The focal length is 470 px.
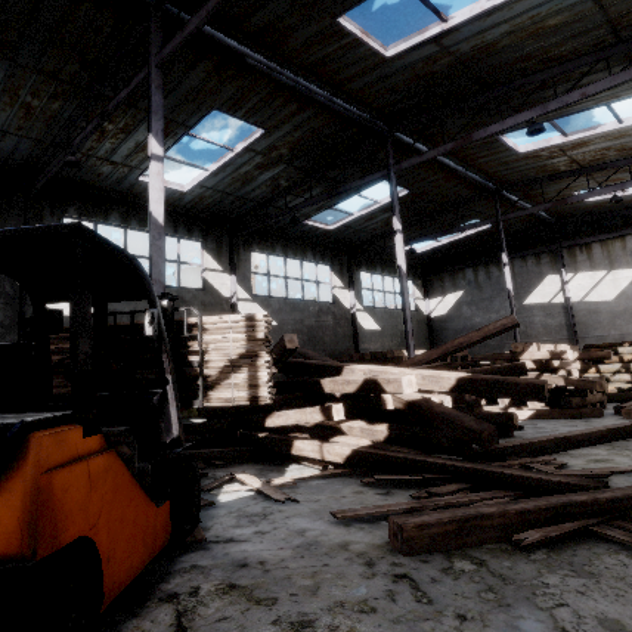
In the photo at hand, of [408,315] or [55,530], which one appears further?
[408,315]

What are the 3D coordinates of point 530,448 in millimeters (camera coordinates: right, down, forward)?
(3125, 1912, 7539)

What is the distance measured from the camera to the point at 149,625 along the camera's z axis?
2.80 metres

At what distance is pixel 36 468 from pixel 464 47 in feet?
38.7

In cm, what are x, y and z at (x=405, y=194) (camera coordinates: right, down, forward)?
(359, -513, 1969)

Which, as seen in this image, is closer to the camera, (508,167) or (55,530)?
(55,530)

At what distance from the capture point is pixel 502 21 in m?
9.74

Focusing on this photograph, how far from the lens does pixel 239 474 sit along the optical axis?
6474 mm

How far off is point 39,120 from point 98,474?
1222cm

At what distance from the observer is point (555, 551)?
385 cm

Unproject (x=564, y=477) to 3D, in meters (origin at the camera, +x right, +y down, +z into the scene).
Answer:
(2.44, 1.58, 5.12)

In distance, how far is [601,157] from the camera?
17392 millimetres

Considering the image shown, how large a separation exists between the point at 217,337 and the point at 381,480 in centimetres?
258

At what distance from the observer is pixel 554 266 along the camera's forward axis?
86.8 ft

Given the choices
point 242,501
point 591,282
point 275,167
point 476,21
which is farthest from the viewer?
point 591,282

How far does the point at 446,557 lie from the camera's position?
377 centimetres

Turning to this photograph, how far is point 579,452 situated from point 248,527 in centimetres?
568

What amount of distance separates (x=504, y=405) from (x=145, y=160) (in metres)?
12.7

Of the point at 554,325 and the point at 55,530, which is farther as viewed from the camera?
the point at 554,325

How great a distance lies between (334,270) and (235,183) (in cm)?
934

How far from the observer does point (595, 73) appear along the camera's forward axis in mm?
11850

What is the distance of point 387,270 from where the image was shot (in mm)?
28439

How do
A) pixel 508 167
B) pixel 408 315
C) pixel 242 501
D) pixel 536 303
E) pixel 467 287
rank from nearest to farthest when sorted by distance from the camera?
1. pixel 242 501
2. pixel 408 315
3. pixel 508 167
4. pixel 536 303
5. pixel 467 287
